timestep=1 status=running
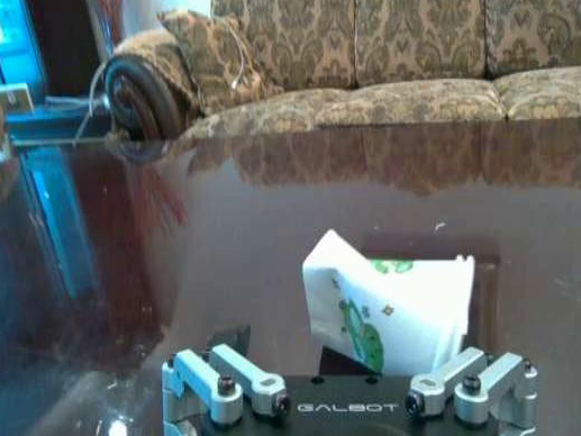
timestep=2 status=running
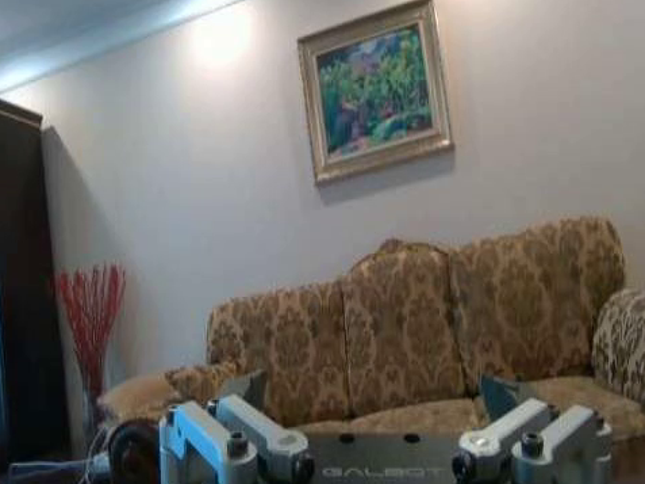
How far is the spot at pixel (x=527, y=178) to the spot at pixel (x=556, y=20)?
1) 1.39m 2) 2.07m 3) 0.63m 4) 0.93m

3)

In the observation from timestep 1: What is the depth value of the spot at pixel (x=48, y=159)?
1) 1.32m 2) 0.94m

2)

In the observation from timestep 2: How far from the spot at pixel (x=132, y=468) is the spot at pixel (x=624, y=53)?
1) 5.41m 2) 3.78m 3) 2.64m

3)

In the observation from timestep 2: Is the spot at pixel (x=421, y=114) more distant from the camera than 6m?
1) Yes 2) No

2)

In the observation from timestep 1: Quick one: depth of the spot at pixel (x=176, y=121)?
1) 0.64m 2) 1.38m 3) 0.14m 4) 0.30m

2)

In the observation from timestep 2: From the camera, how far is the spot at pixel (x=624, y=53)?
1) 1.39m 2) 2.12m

2)

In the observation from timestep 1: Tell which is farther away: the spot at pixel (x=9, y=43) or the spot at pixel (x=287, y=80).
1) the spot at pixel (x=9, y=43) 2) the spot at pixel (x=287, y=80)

1)

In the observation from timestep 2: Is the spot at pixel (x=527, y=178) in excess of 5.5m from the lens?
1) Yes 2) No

2)

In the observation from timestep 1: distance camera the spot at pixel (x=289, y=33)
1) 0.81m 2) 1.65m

2)

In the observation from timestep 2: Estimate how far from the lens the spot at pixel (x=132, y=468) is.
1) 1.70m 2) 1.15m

1)

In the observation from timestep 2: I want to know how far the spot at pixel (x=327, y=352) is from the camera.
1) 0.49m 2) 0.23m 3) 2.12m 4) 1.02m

3)

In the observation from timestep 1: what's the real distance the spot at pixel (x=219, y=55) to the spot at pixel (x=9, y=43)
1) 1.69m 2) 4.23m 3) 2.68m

1)

